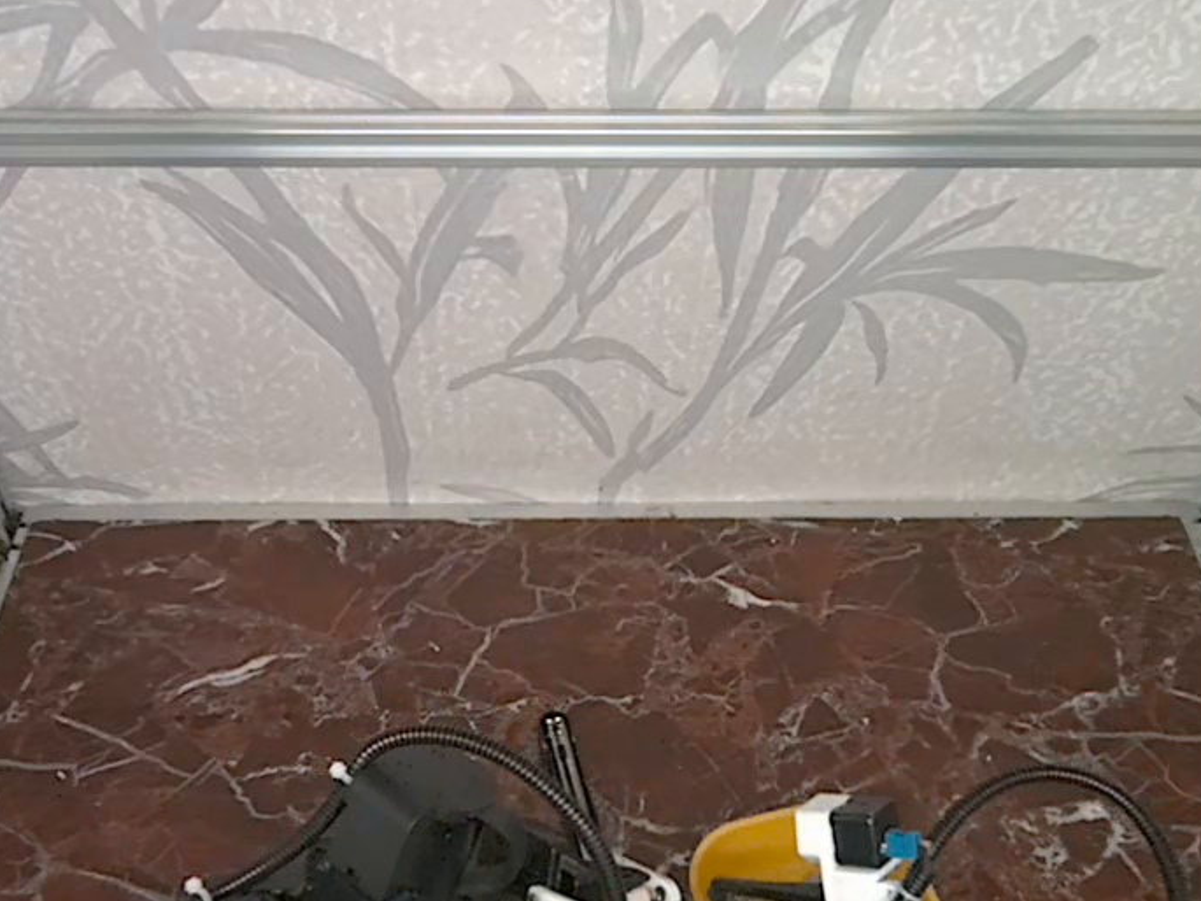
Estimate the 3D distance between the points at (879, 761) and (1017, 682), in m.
0.154
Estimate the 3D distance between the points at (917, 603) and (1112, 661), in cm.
17.3
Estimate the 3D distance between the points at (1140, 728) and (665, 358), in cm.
51.6
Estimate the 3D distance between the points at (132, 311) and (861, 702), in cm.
70.7
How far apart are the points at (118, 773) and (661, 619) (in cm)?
48.3
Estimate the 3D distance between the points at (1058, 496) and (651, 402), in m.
0.431
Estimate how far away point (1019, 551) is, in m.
1.217
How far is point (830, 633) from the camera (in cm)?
115.5
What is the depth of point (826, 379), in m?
1.171
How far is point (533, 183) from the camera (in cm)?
102.0
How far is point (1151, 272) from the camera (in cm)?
109.0
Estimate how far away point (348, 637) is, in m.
1.150
